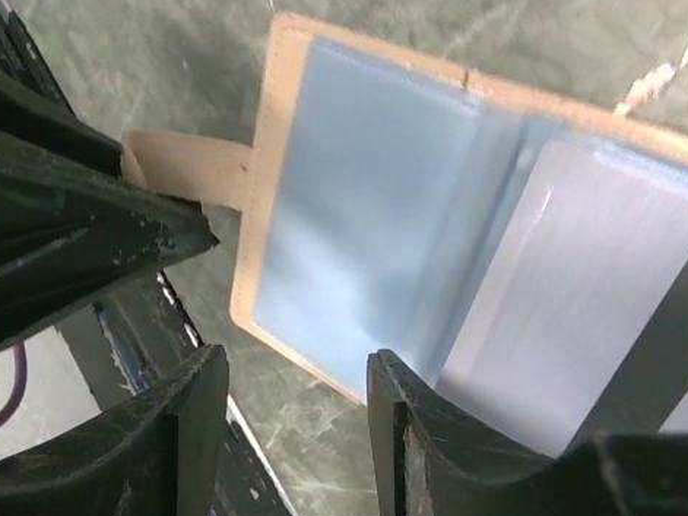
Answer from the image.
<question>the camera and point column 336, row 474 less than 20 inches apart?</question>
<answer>yes</answer>
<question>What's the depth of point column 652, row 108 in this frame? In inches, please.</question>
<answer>4.8 inches</answer>
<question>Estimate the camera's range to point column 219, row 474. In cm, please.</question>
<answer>25.8 centimetres</answer>
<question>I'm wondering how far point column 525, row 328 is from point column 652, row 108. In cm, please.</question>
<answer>5.4 centimetres</answer>
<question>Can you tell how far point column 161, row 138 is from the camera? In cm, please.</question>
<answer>17.8 centimetres</answer>
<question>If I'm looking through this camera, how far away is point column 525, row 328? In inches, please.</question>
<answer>5.4 inches</answer>
